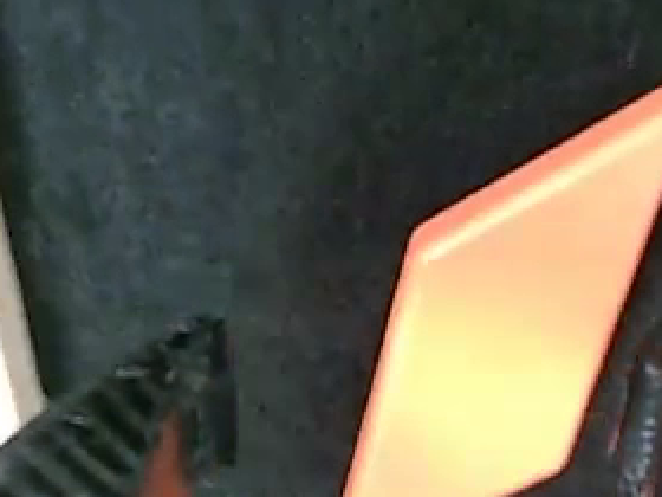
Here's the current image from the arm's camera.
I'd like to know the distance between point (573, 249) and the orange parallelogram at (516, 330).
Approx. 1.2 cm.

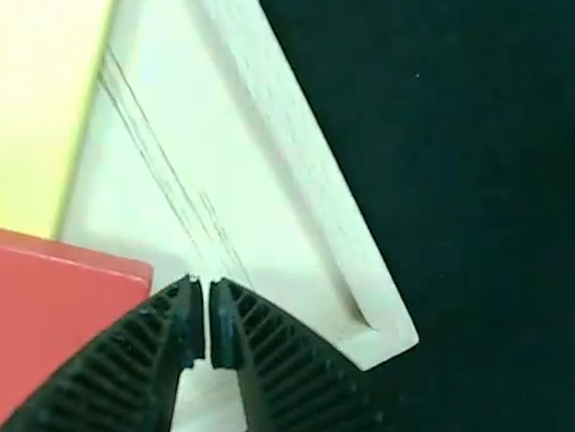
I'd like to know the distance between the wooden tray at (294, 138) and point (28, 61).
Approx. 5.8 cm.

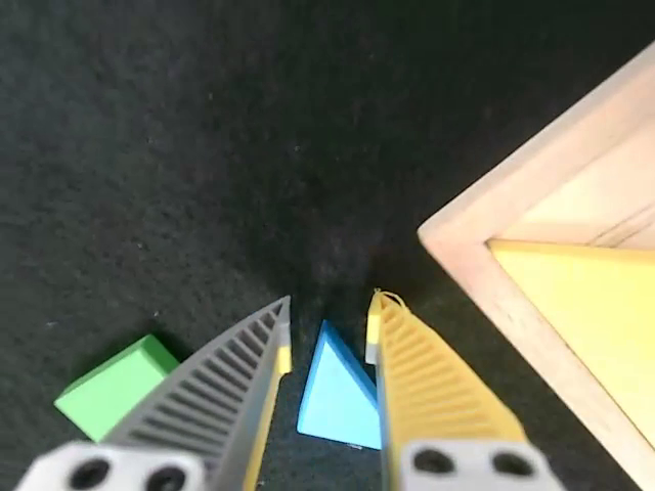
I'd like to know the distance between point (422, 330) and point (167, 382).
Approx. 5.7 cm.

